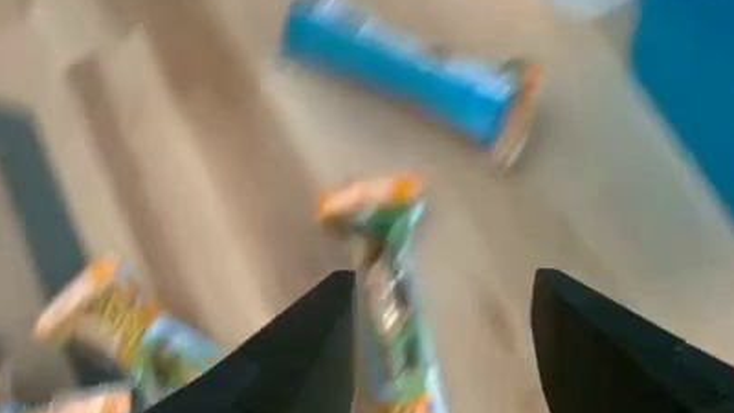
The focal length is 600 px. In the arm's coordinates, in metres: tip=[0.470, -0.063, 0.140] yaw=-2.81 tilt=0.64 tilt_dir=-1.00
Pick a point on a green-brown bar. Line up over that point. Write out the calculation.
Green-brown bar: pixel (397, 340)
Where the gripper would land: (475, 322)
Offset right in the image ≈ -0.028 m
Offset up in the image ≈ -0.008 m
Image right, in the arm's axes = (cos(yaw), sin(yaw)) = (cos(-2.81), sin(-2.81)) = (-0.946, -0.326)
Image up, in the arm's axes = (-sin(yaw), cos(yaw)) = (0.326, -0.946)
Move = offset right × image right + offset up × image up = -0.028 × (-0.946, -0.326) + (-0.008) × (0.326, -0.946) = (0.024, 0.017) m
New position = tip + move = (0.470, -0.063) + (0.024, 0.017) = (0.494, -0.046) m
Distance to move = √(0.024² + 0.017²) = 0.029 m
Lined up already (within 0.02 m)? 0.029 ≥ 0.02, so no
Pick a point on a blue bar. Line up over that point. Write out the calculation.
Blue bar: pixel (406, 52)
Where the gripper would land: (475, 322)
Offset right in the image ≈ -0.023 m
Offset up in the image ≈ 0.107 m
Image right, in the arm's axes = (cos(yaw), sin(yaw)) = (cos(-2.81), sin(-2.81)) = (-0.946, -0.326)
Image up, in the arm's axes = (-sin(yaw), cos(yaw)) = (0.326, -0.946)
Move = offset right × image right + offset up × image up = -0.023 × (-0.946, -0.326) + 0.107 × (0.326, -0.946) = (0.057, -0.094) m
New position = tip + move = (0.470, -0.063) + (0.057, -0.094) = (0.527, -0.157) m
Distance to move = √(0.057² + (-0.094)²) = 0.110 m
Lined up already (within 0.02 m)? 0.110 ≥ 0.02, so no
